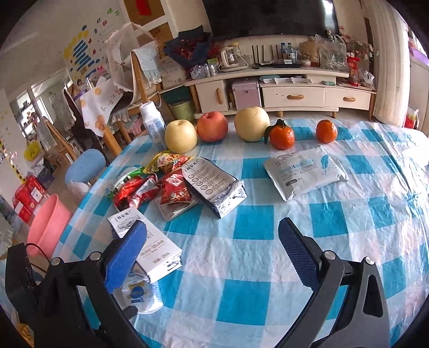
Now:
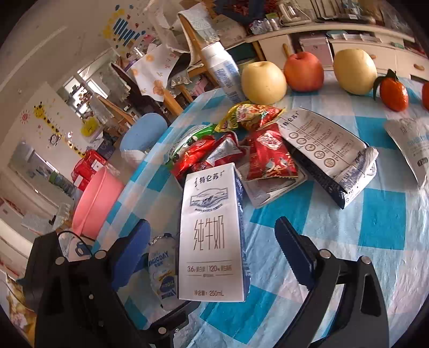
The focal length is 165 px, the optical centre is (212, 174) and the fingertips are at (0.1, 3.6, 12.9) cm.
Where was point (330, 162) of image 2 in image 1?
[209, 191]
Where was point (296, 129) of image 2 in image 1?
[194, 172]
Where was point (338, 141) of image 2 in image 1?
[218, 178]
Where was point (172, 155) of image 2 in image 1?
[113, 189]
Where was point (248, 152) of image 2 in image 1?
[161, 188]
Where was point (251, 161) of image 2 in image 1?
[162, 193]
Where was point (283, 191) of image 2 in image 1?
[182, 210]
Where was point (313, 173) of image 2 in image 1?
[201, 199]
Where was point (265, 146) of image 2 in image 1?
[170, 184]
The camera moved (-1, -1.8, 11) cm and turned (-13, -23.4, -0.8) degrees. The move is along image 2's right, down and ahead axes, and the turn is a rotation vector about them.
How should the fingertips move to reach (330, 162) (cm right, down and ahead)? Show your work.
Same point in image 1: (209, 191)
Lens distortion: too large to triangulate
Depth ≈ 11.8 cm
Right of the camera ≈ 10.5 cm
Down from the camera ≈ -1.1 cm
From the fingertips = (right, down, depth) - fingertips = (10.5, -1.1, 11.8) - (0.1, 3.6, 12.9) = (10.4, -4.7, -1.1) cm
If I closed now, would that point be between the fingertips? no
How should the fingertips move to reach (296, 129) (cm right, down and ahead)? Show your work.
Same point in image 1: (194, 172)
Lens distortion: too large to triangulate
Depth ≈ 16.4 cm
Right of the camera ≈ 9.6 cm
Down from the camera ≈ -5.1 cm
From the fingertips = (right, down, depth) - fingertips = (9.6, -5.1, 16.4) - (0.1, 3.6, 12.9) = (9.5, -8.7, 3.5) cm
If I closed now, would that point be between the fingertips? no
